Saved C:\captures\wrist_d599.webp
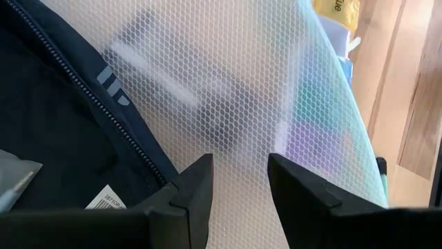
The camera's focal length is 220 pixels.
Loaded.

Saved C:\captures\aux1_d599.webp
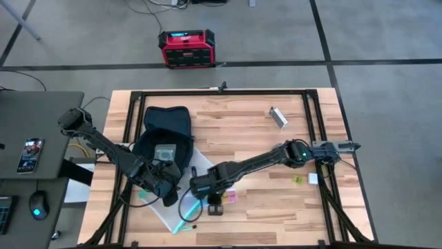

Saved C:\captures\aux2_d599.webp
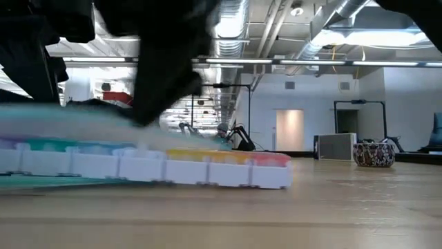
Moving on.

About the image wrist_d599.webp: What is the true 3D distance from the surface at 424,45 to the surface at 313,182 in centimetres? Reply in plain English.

Straight-line distance, the surface at 424,45 to the surface at 313,182: 29.2 cm.

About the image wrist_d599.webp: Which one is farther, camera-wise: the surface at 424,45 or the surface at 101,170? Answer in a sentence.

Between the surface at 101,170 and the surface at 424,45, the one that lies farther from the camera is the surface at 424,45.

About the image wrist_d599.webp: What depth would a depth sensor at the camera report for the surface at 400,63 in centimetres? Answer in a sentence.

The camera sees the surface at 400,63 at a depth of 24.2 cm.

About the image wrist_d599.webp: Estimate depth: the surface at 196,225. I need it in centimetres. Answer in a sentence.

The camera depth at the surface at 196,225 is 6.7 cm.

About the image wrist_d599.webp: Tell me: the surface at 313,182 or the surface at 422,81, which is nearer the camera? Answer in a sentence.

Depth-wise, of the surface at 313,182 and the surface at 422,81, the nearer is the surface at 313,182.

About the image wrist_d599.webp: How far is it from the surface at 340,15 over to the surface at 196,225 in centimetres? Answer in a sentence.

The distance separating the surface at 340,15 and the surface at 196,225 is roughly 23.6 cm.

